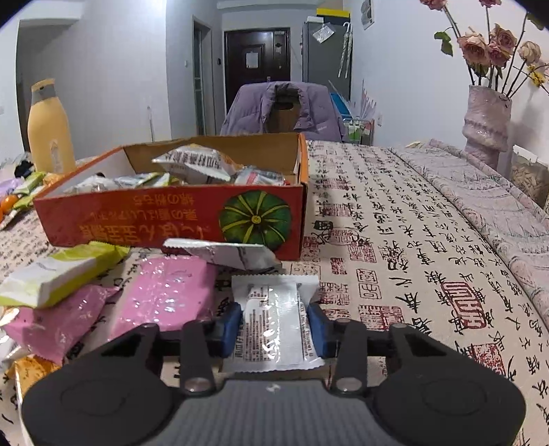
Seen from the camera, of the surface at (199, 201) and the surface at (94, 345) the further one is the surface at (199, 201).
For the surface at (378, 169) versus the surface at (75, 292), the deeper object is the surface at (378, 169).
The estimated depth of the surface at (205, 317) from the camera is fifteen centimetres.
Given the surface at (56, 298) and the surface at (220, 333), the farther one from the lens is the surface at (56, 298).
